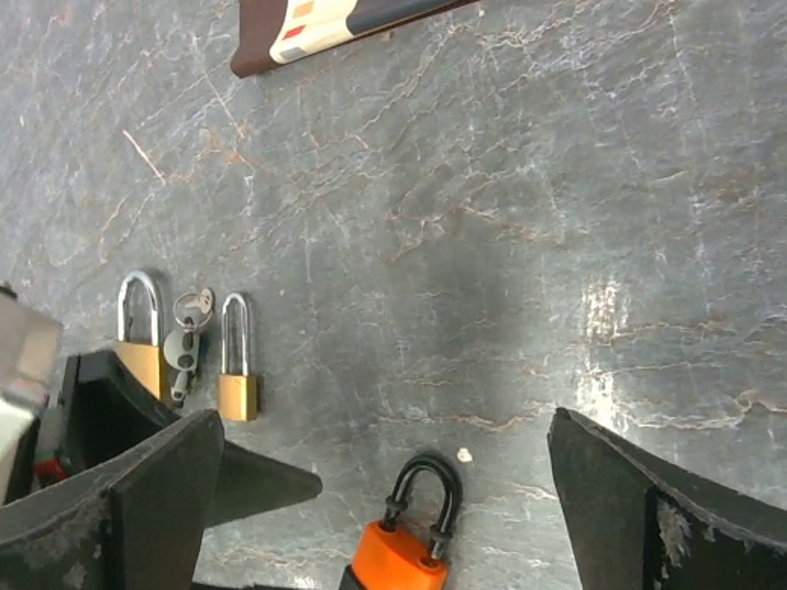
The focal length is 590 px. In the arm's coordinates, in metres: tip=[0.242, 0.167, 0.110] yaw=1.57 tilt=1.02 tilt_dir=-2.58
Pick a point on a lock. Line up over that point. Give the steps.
Lock: at (398, 572)
Going straight down, the gripper lands at: (558, 385)
Gap right in the image ≈ -0.064 m
Gap up in the image ≈ -0.086 m
Image right, in the arm's axes = (cos(yaw), sin(yaw)) = (cos(1.57), sin(1.57)) = (0.001, 1.000)
Image up, in the arm's axes = (-sin(yaw), cos(yaw)) = (-1.000, 0.001)
Move = gap right × image right + gap up × image up = -0.064 × (0.001, 1.000) + (-0.086) × (-1.000, 0.001) = (0.086, -0.064) m
Goal = tip + move = (0.242, 0.167) + (0.086, -0.064) = (0.328, 0.103) m
Distance to move = √(0.086² + (-0.064)²) = 0.107 m
Lined up before the move (within 0.02 m)? 0.107 ≥ 0.02, so no
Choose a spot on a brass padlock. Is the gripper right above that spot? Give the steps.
Brass padlock: at (235, 382)
Going straight down, the gripper lands at: (558, 385)
Gap right in the image ≈ -0.188 m
Gap up in the image ≈ -0.013 m
Image right, in the arm's axes = (cos(yaw), sin(yaw)) = (cos(1.57), sin(1.57)) = (0.001, 1.000)
Image up, in the arm's axes = (-sin(yaw), cos(yaw)) = (-1.000, 0.001)
Move = gap right × image right + gap up × image up = -0.188 × (0.001, 1.000) + (-0.013) × (-1.000, 0.001) = (0.013, -0.188) m
Goal = tip + move = (0.242, 0.167) + (0.013, -0.188) = (0.255, -0.021) m
Distance to move = √(0.013² + (-0.188)²) = 0.188 m
Lined up (within 0.02 m)? 0.188 ≥ 0.02, so no
